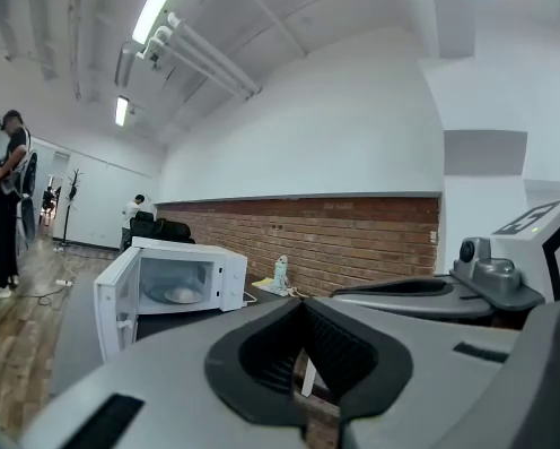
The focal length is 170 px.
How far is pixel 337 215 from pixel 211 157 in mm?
1879

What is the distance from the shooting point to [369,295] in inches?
4.12

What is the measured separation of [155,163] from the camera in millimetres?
4169

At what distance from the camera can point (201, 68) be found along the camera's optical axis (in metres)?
1.409

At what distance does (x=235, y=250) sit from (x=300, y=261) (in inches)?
30.62

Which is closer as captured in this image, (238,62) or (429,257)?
(429,257)

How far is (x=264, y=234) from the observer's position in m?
1.488

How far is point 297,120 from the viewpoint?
4.167ft

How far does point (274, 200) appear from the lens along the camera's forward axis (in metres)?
1.468

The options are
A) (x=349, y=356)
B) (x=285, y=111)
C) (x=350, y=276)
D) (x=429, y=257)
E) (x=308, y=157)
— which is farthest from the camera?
(x=285, y=111)

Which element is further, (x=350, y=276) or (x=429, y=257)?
(x=350, y=276)

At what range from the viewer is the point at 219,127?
7.333 feet

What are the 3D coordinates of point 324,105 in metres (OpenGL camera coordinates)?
(0.330, 0.920, -1.118)

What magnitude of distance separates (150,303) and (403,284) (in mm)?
756

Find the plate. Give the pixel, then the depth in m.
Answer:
(181, 295), 0.626 m

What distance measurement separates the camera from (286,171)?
1.256m

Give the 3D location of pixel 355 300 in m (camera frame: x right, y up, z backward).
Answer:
(0.050, -0.052, -0.105)

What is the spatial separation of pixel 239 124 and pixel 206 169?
766 millimetres
